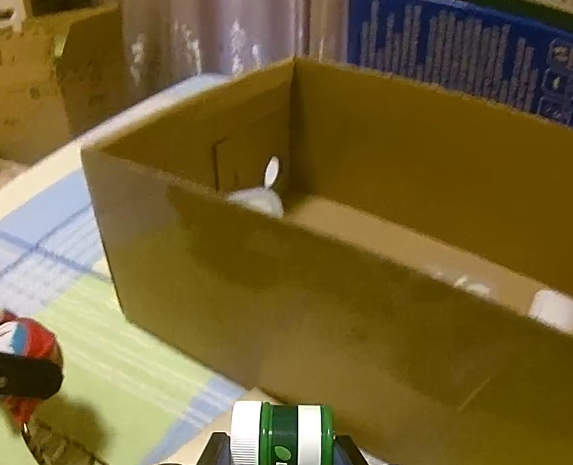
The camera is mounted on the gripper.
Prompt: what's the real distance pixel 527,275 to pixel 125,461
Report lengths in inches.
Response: 12.7 inches

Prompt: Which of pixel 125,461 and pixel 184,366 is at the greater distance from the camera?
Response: Pixel 184,366

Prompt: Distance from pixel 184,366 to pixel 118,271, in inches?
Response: 2.8 inches

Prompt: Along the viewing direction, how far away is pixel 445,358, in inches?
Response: 7.1 inches

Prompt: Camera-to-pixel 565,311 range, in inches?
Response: 12.4 inches

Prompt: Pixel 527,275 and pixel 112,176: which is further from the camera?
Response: Pixel 527,275

